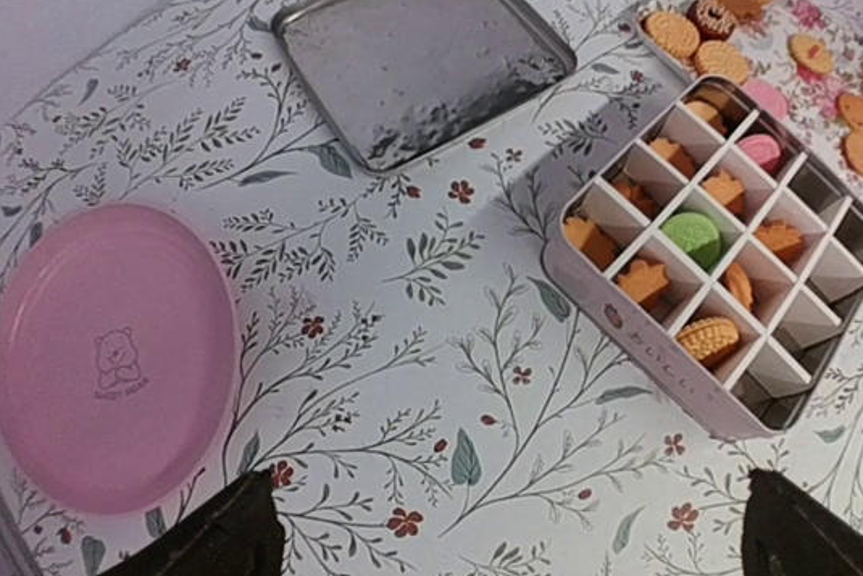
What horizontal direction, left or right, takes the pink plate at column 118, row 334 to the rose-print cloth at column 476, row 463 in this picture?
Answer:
right
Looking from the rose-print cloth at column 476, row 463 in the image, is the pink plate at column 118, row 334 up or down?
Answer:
up
